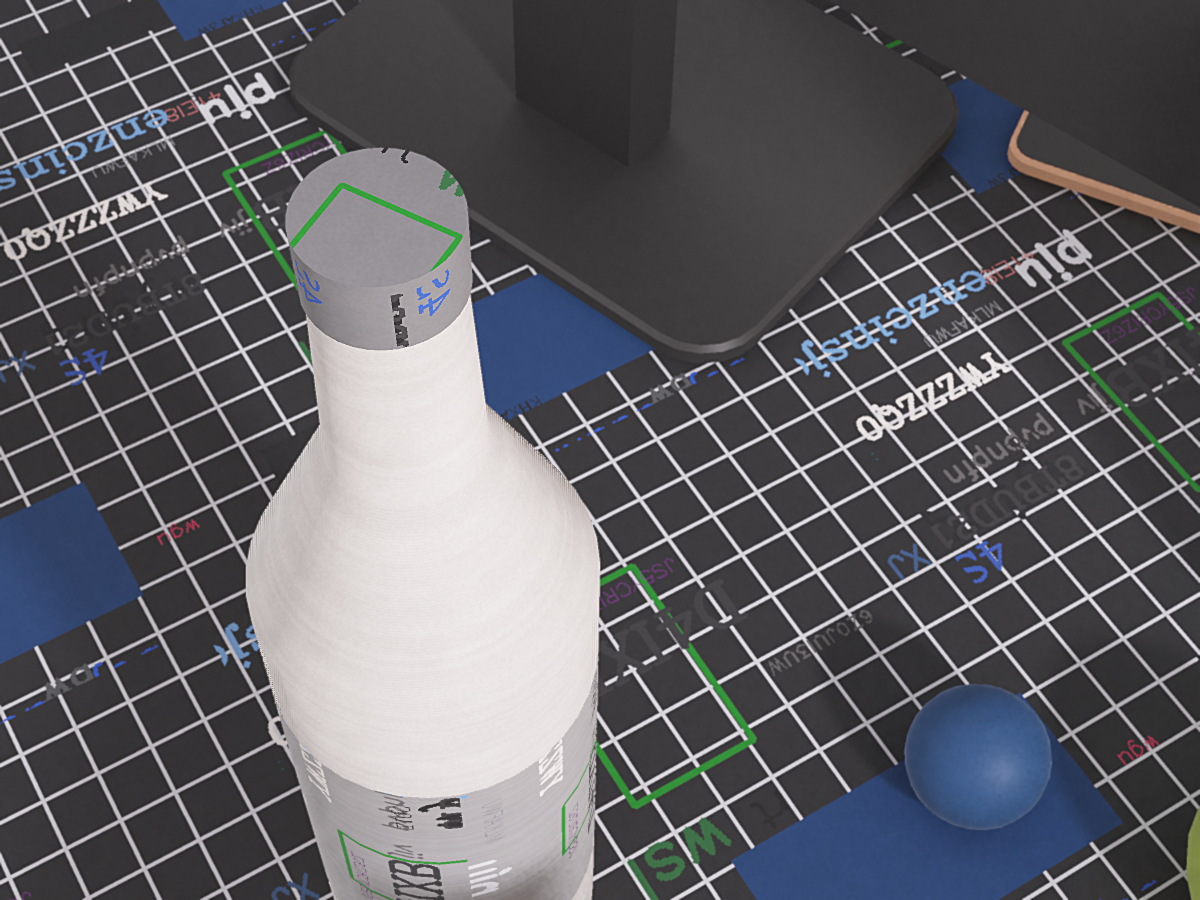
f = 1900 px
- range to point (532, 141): 713 mm
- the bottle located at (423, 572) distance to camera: 367 mm
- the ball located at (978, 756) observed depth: 544 mm
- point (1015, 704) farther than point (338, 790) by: 125 mm
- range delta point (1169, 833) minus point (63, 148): -147 mm
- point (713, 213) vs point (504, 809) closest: point (504, 809)
